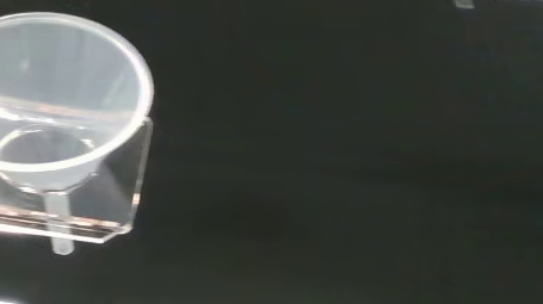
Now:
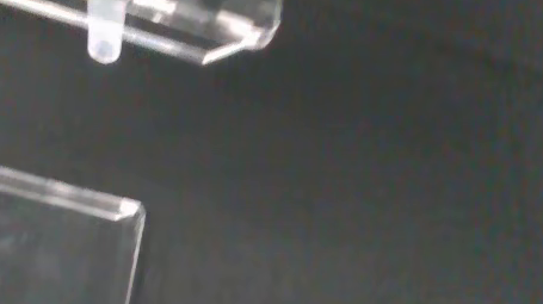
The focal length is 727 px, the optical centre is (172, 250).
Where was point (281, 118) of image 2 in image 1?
[246, 243]
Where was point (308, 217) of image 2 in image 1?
out of view
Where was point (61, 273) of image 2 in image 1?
out of view
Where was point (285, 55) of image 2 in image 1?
[248, 196]
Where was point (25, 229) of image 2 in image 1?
out of view
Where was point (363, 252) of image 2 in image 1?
out of view
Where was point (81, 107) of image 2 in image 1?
[97, 256]
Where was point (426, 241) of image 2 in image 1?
out of view
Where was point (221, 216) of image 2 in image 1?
out of view
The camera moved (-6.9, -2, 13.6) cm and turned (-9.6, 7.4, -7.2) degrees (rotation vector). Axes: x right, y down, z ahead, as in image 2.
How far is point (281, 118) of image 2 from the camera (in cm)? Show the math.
In image 1: (246, 243)
Lens distortion: small
Corrected for the turn = (246, 243) rotated by (9.6, -7.4, 7.2) degrees = (160, 124)
Shift in x = 160 - 281 = -121 px
Pixels from centre = 160 - 172 = -12 px
Depth = (focal length * move right - pixels from centre * move ahead) / shift = (727 * (-6.9) - (-12) * 13.6) / (-121) = (-5016.3 - (-163.2)) / (-121) = -4853.1 / (-121) = 40.1 cm
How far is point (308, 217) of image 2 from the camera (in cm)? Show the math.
In image 1: out of view, so can't triangulate
Depth by eye ≈ 37.6 cm
